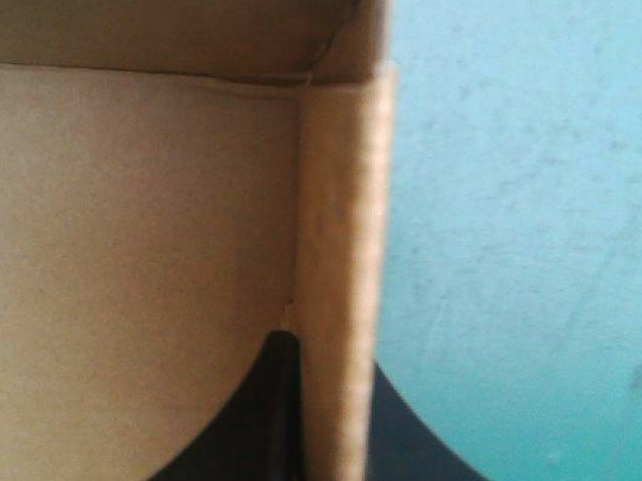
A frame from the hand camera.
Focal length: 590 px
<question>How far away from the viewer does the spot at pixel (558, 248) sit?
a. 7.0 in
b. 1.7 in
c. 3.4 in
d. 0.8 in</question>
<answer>a.</answer>
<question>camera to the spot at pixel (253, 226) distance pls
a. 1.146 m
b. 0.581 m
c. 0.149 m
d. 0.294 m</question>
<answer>c.</answer>
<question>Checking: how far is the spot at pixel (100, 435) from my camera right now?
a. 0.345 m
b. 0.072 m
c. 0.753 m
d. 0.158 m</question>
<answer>d.</answer>
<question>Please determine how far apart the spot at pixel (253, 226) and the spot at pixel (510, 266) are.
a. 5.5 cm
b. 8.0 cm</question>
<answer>b.</answer>
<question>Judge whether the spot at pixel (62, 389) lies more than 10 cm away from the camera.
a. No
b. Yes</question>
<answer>b.</answer>
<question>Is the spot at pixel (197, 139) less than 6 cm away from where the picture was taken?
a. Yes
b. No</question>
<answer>b.</answer>
